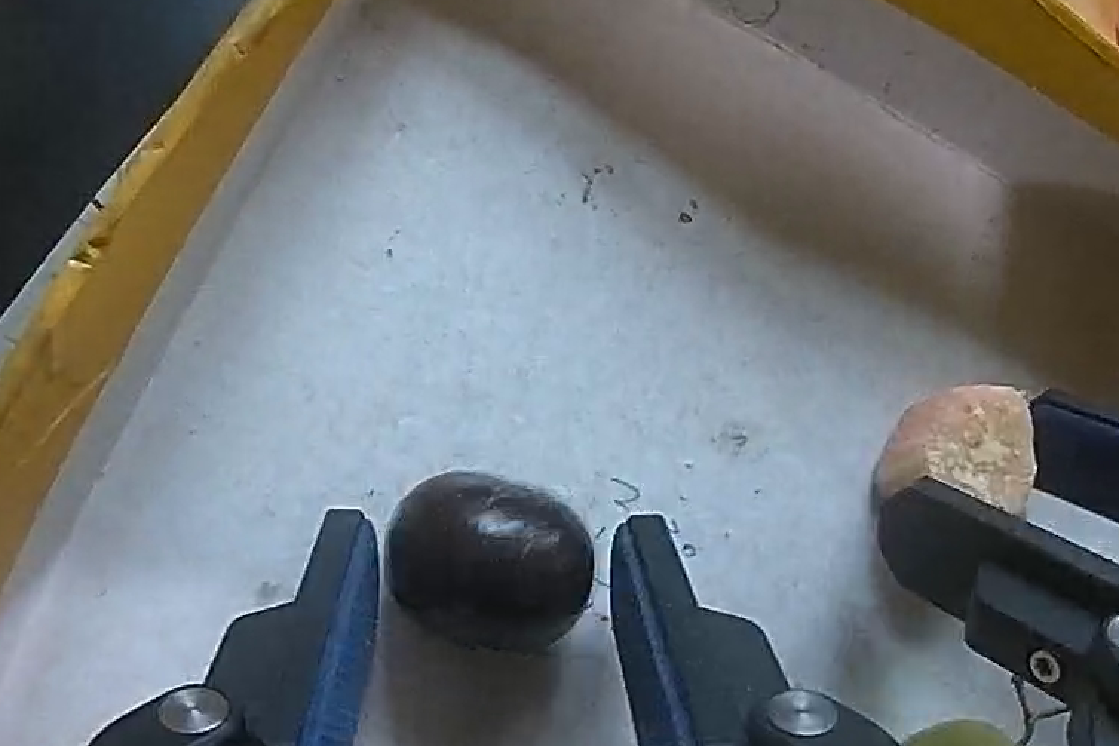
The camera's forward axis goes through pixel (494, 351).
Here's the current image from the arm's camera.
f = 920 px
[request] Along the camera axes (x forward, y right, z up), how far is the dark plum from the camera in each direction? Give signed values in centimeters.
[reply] (11.1, 0.0, -2.9)
